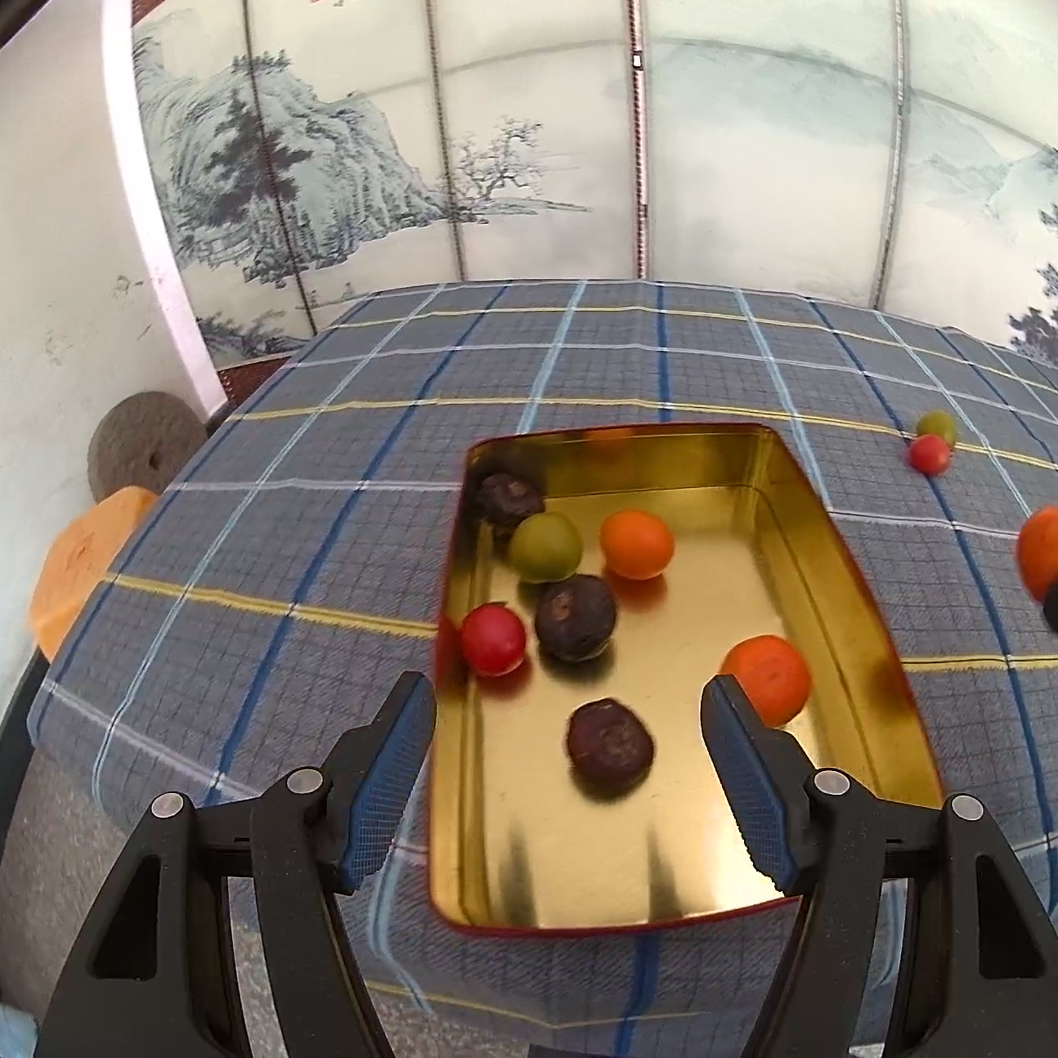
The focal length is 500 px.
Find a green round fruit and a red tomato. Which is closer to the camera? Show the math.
Green round fruit: pixel (547, 543), depth ≈ 24.2 cm
Red tomato: pixel (492, 635), depth ≈ 21.1 cm
Comparison: 21.1 < 24.2
Answer: red tomato
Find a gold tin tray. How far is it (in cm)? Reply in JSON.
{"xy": [524, 853], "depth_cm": 17.1}
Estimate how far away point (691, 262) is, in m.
0.843
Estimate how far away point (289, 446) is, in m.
0.383
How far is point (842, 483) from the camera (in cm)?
30.8
